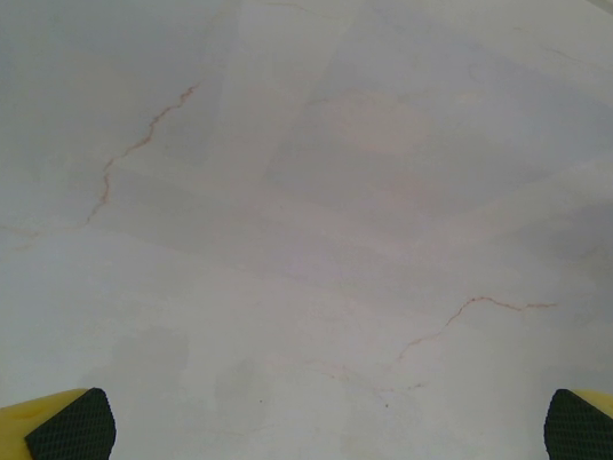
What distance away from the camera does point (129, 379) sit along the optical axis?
208 mm

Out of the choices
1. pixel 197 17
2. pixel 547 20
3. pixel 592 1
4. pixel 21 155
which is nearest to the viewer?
pixel 21 155

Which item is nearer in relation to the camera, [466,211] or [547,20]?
[466,211]

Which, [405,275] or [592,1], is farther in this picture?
[592,1]

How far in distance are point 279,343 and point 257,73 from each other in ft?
0.51

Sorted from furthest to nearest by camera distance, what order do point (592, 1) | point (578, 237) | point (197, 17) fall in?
point (592, 1)
point (578, 237)
point (197, 17)

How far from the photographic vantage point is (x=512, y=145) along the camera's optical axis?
0.32 metres

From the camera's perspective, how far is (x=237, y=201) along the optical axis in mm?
245

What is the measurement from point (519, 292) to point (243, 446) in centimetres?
19.8

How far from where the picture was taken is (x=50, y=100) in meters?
0.23

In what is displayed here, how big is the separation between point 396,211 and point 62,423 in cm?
22.5

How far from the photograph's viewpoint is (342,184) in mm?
268

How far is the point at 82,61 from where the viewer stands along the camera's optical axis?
0.24 meters

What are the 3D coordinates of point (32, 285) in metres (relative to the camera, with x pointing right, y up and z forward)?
(-0.124, -0.025, 0.206)

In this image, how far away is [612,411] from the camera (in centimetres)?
7.5

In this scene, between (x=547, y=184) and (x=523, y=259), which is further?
(x=547, y=184)

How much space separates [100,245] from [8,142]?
0.213 feet

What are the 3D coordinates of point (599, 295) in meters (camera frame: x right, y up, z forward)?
(0.210, -0.047, 0.311)

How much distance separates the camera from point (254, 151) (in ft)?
0.84

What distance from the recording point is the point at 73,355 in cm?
20.3

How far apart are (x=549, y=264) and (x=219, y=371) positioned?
0.759ft

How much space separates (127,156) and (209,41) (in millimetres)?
85

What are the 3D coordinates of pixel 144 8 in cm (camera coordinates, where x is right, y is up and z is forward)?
(-9.0, 12.4, 25.6)
